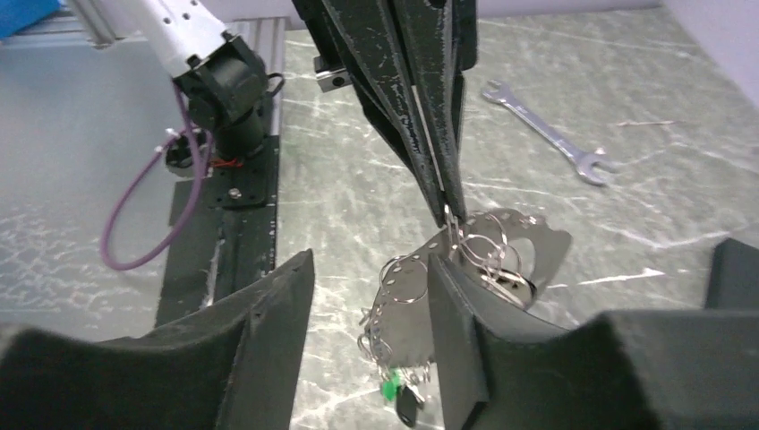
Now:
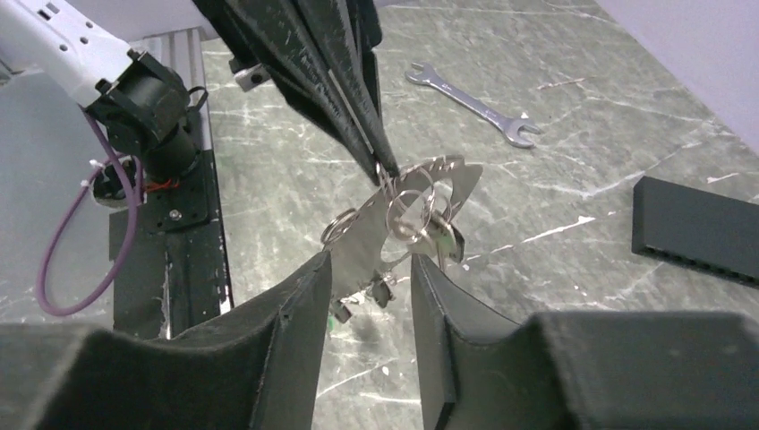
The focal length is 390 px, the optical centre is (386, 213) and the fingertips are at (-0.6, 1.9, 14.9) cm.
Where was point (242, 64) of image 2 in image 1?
[326, 64]
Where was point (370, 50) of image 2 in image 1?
[460, 74]
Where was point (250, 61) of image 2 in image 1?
[335, 64]
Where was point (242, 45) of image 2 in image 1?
[331, 48]
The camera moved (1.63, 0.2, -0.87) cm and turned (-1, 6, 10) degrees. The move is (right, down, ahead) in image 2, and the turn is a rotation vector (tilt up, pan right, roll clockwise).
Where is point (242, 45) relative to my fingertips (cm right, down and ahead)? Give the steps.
Match in image 1: (331, 48)
Lens distortion: too large to triangulate
Depth ≈ 18.2 cm
Right of the camera = (x - centre x) · depth / focal length = (242 - 386) · 18.2 / 390 = -6.7 cm
Down from the camera = (y - centre y) · depth / focal length = (45 - 213) · 18.2 / 390 = -7.8 cm
From the fingertips = (right, down, depth) - fingertips = (-6.7, -7.8, 18.2) - (-0.6, 1.9, 14.9) = (-6.1, -9.7, 3.3) cm
Between the fingers? no
